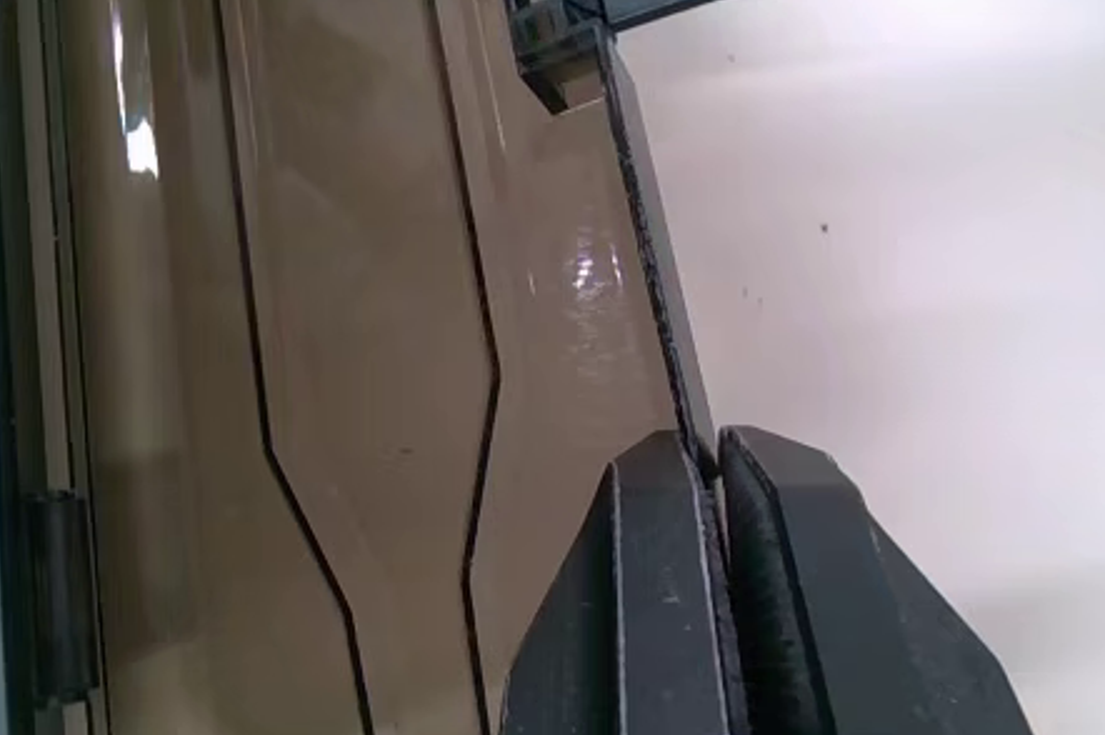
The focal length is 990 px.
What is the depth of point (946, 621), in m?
0.067
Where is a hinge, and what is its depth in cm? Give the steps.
Pixel: (58, 598)
Endpoints: (55, 490), (69, 700)
Span in the image = √((69 - 55)² + (700 - 490)²) = 210 px
Real span ≈ 2.9 cm
Depth = focal length · real span / span in the image = 990 · 2.9 / 210 = 13.7 cm
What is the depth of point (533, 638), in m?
0.069
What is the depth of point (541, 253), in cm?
13.3
